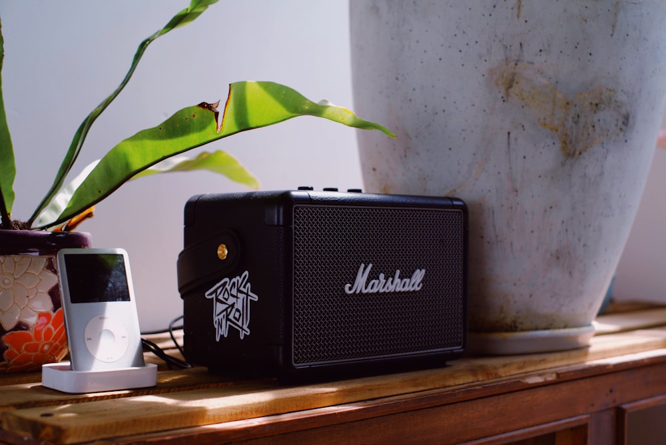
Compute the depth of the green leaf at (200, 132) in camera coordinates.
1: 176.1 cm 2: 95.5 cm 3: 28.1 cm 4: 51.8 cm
2
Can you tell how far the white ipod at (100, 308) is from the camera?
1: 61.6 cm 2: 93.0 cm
2
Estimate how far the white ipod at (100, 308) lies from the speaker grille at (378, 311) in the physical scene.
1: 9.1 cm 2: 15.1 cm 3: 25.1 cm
3
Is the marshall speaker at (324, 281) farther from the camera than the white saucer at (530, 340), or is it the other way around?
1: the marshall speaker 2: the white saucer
2
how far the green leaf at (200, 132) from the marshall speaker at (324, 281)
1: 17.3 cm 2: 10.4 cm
1
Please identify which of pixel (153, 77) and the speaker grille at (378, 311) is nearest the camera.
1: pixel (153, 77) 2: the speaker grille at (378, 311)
2
